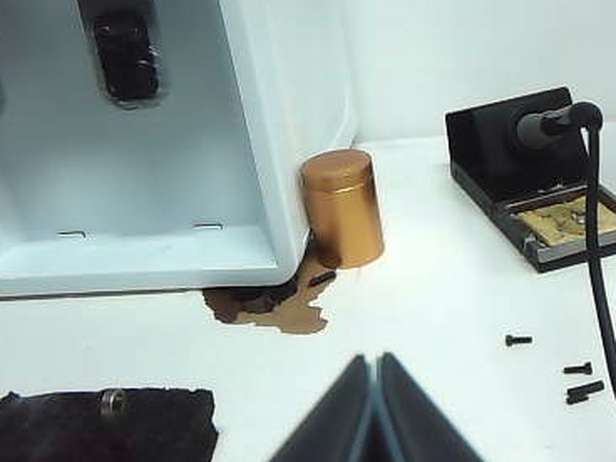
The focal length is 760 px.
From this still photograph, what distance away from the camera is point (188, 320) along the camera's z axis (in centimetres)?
46.8

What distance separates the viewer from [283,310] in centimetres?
45.8

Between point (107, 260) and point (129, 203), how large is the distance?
0.05 m

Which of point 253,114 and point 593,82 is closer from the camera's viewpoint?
point 253,114

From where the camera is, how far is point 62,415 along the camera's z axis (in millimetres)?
339

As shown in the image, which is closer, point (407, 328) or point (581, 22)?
point (407, 328)

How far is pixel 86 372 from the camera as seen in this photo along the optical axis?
0.44m

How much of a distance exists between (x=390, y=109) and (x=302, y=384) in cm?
38.6

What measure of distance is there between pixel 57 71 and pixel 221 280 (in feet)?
0.59

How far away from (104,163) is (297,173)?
5.77 inches

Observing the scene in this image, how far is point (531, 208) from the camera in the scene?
1.603 feet

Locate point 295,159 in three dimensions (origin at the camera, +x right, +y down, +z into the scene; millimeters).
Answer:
(-8, -46, 486)

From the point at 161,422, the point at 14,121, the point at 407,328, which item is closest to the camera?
the point at 161,422

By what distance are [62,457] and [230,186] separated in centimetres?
24.7

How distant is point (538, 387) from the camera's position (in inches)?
14.09

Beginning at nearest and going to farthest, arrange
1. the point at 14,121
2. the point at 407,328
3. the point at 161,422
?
the point at 161,422
the point at 407,328
the point at 14,121

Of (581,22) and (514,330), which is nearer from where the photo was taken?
(514,330)

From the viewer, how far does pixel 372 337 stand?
1.370 ft

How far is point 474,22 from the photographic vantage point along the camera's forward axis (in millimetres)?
658

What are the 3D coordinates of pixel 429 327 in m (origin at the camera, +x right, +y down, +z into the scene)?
(0.066, 0.052, 0.415)

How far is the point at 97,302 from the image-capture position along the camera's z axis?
0.50 meters

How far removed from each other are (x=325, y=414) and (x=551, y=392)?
0.964 ft

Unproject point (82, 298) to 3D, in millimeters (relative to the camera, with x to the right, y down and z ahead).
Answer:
(-145, 43, 509)
